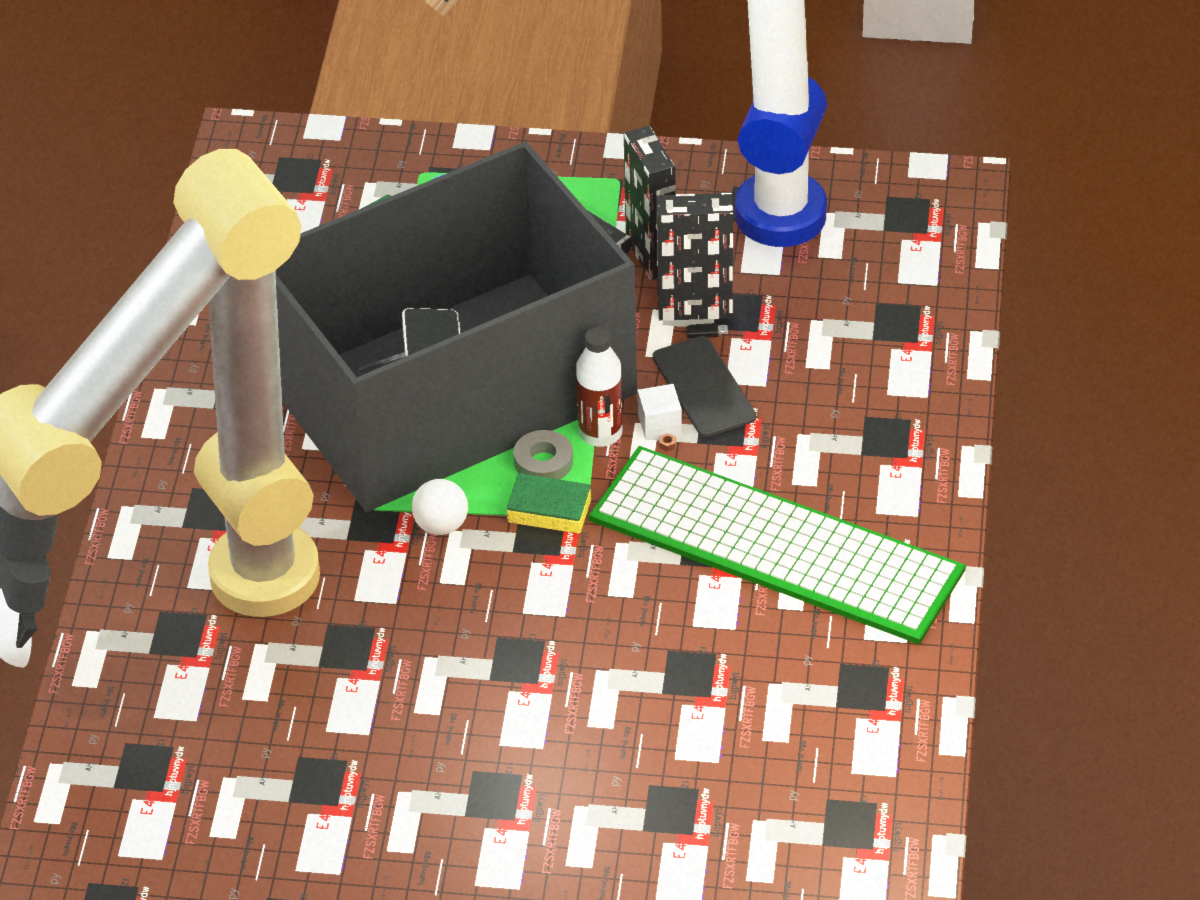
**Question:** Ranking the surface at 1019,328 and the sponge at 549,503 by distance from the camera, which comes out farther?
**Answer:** the surface at 1019,328

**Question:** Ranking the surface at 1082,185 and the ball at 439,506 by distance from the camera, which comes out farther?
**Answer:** the surface at 1082,185

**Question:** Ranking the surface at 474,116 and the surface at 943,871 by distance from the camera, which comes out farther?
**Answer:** the surface at 474,116

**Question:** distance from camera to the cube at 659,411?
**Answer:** approx. 466 centimeters

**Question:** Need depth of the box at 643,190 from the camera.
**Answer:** approx. 480 centimeters

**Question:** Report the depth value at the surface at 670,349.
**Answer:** approx. 479 centimeters

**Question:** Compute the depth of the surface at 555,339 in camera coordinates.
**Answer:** approx. 460 centimeters

